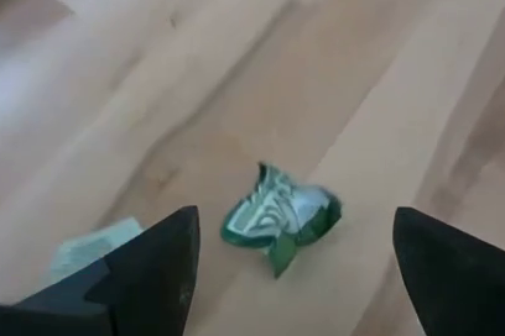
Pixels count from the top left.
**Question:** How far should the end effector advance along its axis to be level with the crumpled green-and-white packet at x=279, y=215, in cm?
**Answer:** 2.8 cm ahead.

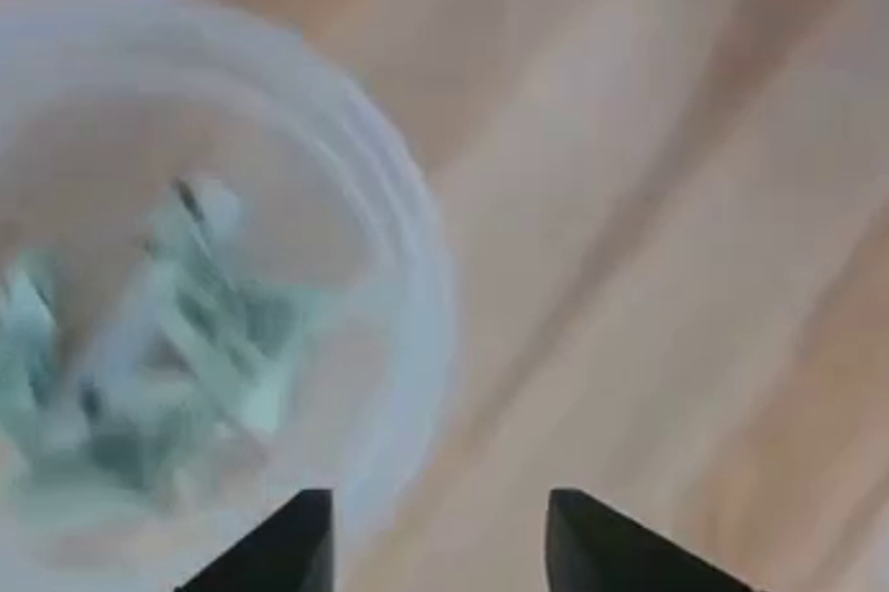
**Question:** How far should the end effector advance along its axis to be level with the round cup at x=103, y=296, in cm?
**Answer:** 8.1 cm ahead.

